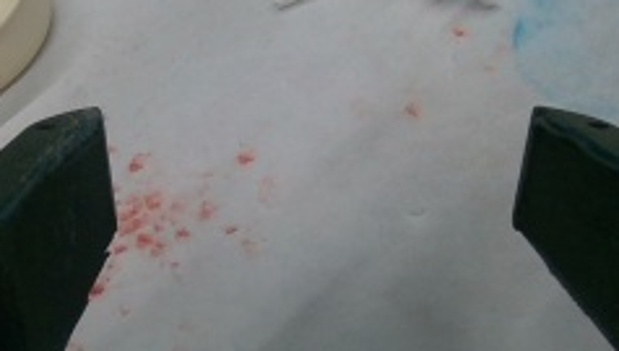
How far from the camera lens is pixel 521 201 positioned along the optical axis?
10.1 centimetres

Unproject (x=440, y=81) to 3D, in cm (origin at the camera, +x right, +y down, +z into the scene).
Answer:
(3.5, -2.5, 15.2)

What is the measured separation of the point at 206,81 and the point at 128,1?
55 millimetres

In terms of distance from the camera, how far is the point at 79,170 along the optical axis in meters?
0.09

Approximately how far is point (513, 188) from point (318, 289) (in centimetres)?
5.1

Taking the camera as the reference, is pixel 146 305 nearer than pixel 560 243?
No

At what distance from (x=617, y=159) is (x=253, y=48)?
116 millimetres

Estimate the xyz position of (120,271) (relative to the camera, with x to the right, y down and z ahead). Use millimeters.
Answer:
(-48, 25, 142)

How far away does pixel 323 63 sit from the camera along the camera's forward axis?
16.4cm

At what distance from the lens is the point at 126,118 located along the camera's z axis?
0.17 metres

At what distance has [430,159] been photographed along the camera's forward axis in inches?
5.54

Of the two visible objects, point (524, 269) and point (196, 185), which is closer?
point (524, 269)

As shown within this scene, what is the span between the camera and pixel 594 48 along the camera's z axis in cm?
14.7

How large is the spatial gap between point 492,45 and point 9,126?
15.0 cm

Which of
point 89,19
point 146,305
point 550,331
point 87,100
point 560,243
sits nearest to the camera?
point 560,243

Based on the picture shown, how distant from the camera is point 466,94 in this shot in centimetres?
14.8

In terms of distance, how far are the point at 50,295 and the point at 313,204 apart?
72mm

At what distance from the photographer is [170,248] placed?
143 mm

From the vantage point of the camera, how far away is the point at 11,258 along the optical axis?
70mm

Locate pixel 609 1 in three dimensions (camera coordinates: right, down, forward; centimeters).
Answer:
(8.0, -4.7, 15.4)

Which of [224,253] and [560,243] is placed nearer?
[560,243]

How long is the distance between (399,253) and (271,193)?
36 millimetres

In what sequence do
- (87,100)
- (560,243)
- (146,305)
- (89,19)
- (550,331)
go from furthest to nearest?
(89,19)
(87,100)
(146,305)
(550,331)
(560,243)
